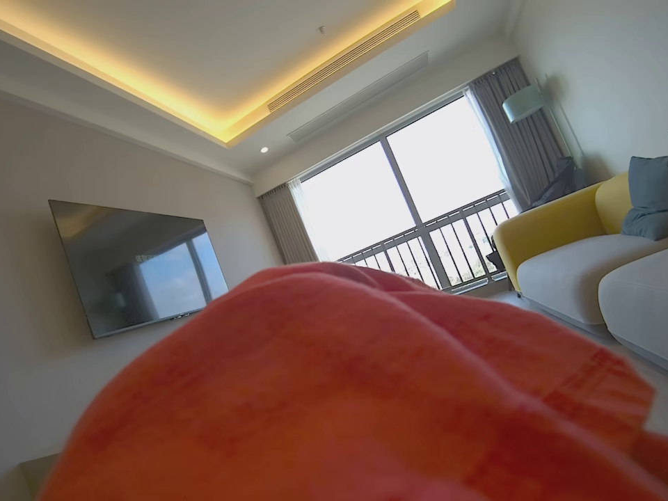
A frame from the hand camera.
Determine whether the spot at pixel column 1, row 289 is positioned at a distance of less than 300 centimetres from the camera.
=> Yes.
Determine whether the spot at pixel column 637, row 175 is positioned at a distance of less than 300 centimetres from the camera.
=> Yes.
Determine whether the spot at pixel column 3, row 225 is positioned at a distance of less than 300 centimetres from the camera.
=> Yes.
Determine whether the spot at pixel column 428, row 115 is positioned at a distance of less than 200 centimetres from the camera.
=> No.
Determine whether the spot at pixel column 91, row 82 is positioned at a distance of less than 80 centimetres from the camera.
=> No.
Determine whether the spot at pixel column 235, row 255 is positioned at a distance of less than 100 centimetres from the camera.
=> No.
